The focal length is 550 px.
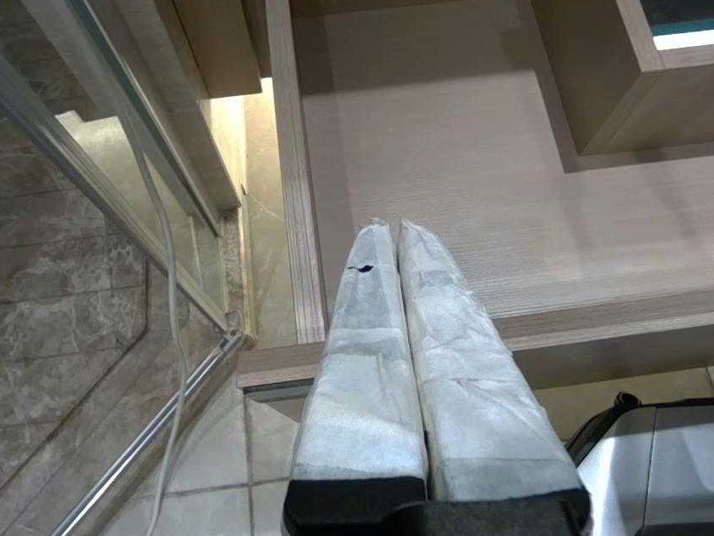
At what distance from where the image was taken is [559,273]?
1.525ft

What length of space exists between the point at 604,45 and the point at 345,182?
0.770ft

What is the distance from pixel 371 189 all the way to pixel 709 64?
0.270 metres

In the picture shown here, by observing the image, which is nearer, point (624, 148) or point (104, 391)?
point (624, 148)

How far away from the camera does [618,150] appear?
503mm

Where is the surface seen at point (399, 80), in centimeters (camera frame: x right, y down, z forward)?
(3.9, -18.0, 52.8)

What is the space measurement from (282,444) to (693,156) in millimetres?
522

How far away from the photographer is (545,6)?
526mm

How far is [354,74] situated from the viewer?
530 millimetres

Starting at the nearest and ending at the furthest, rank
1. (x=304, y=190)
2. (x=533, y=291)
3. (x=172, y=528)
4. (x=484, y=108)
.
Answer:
(x=304, y=190)
(x=533, y=291)
(x=484, y=108)
(x=172, y=528)

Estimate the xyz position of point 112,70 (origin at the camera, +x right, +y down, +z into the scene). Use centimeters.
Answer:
(-18.2, -14.6, 39.8)

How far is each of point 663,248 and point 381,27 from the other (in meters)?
0.336

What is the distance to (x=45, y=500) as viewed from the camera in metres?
0.588

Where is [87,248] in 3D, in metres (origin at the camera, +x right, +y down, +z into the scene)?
(-0.356, -0.024, 0.707)

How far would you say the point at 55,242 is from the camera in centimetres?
70.7

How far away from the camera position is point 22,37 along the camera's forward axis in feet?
0.869

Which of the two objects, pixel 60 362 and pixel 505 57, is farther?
pixel 60 362

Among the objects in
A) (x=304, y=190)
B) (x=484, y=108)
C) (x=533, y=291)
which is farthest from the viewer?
(x=484, y=108)

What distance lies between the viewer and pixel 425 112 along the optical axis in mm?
516

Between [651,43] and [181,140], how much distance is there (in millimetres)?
425

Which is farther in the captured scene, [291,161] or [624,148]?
[624,148]

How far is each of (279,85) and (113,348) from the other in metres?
0.432

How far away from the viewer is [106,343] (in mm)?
656
